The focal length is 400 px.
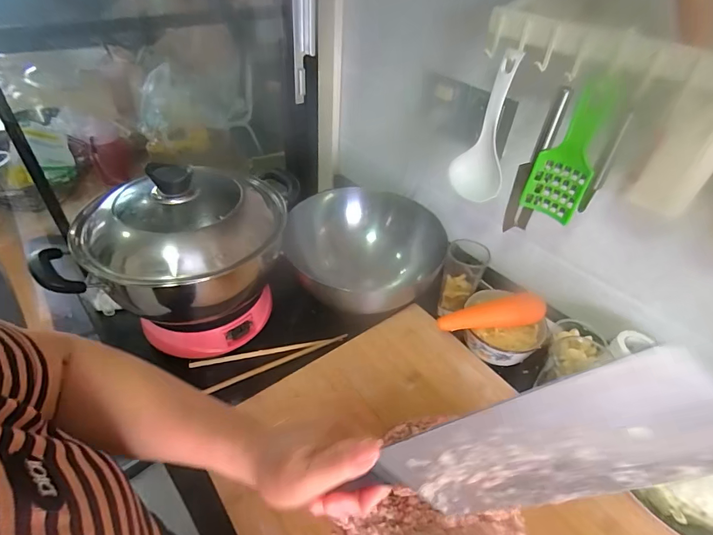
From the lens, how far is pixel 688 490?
0.425 m

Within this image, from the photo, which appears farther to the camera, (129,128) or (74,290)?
(129,128)

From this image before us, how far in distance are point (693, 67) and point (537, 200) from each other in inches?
7.75

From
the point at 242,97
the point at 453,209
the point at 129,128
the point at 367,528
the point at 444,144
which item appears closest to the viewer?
the point at 367,528

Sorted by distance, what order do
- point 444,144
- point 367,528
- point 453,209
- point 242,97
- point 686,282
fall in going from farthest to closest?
point 242,97 > point 453,209 > point 444,144 > point 686,282 > point 367,528

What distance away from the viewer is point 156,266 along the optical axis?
1.520ft

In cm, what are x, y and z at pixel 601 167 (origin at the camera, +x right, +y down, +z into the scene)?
(27.5, -11.2, 45.0)

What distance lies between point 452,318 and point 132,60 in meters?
1.744

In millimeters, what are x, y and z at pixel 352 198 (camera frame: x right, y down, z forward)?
(-6, -123, 709)

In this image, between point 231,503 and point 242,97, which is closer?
point 231,503

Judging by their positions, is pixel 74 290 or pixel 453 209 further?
pixel 453 209

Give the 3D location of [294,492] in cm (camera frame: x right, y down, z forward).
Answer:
(-4.1, 14.7, 26.3)

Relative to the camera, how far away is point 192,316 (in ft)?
1.735

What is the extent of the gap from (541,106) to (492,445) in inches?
20.02

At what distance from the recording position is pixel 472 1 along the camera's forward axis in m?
0.587

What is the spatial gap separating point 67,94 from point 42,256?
3.968 ft

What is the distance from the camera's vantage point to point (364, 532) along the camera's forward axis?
425 millimetres

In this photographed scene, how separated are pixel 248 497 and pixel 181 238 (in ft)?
1.019

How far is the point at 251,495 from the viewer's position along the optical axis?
458 mm

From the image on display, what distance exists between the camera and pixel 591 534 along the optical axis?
0.451 metres

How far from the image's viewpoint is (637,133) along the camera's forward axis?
41.7 centimetres

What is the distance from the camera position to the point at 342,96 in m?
0.888

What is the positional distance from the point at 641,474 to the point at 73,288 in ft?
1.730
